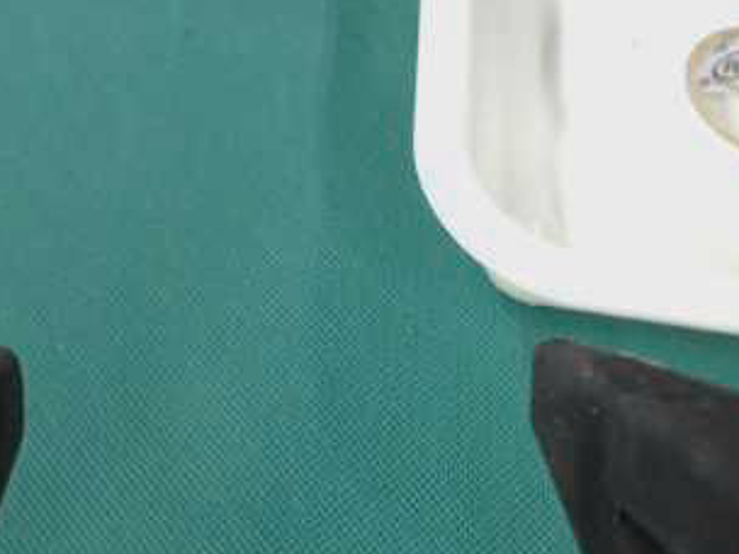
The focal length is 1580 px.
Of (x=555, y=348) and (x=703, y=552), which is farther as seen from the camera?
(x=555, y=348)

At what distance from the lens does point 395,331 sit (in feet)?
1.046

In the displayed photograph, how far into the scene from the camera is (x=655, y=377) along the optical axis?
0.446ft

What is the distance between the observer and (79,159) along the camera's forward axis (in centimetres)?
32.7

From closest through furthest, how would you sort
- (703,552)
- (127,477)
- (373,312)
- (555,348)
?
(703,552) → (555,348) → (127,477) → (373,312)

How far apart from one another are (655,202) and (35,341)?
0.134 metres

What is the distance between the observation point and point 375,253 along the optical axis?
32.8cm

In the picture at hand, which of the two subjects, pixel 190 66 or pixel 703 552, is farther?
pixel 190 66

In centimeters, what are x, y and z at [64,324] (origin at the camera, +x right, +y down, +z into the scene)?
(-5.9, 0.9, 30.4)

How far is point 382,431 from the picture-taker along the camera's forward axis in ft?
1.001

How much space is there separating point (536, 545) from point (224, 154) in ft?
0.344

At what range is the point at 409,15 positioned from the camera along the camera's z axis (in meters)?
0.368

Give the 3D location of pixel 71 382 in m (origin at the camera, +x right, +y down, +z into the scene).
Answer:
(-0.056, 0.020, 0.297)

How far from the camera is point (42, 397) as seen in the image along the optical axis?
294 millimetres

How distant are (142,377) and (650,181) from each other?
0.385ft

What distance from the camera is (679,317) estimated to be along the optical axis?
28.7 centimetres

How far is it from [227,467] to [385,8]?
0.414 ft

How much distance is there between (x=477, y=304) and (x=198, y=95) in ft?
0.249

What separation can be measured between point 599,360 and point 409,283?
0.186 metres

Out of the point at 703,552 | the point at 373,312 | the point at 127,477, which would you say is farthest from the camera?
the point at 373,312

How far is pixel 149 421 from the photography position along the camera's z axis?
296 millimetres

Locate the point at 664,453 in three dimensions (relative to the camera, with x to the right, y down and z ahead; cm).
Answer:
(2.2, 1.3, 12.1)

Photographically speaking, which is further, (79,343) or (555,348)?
(79,343)
